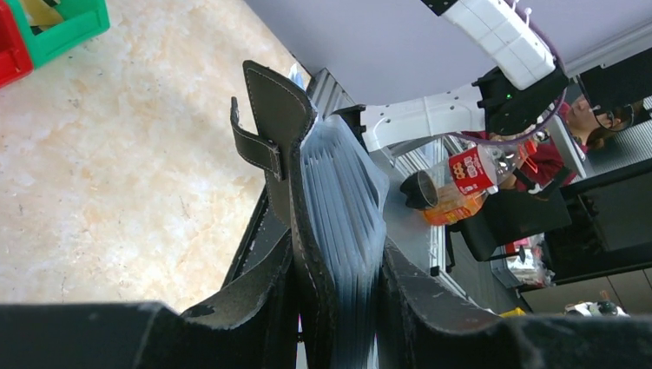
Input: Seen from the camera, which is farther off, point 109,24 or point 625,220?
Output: Point 625,220.
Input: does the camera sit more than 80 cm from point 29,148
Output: No.
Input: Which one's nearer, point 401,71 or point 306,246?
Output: Point 306,246.
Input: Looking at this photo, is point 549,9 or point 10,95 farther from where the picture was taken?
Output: Point 549,9.
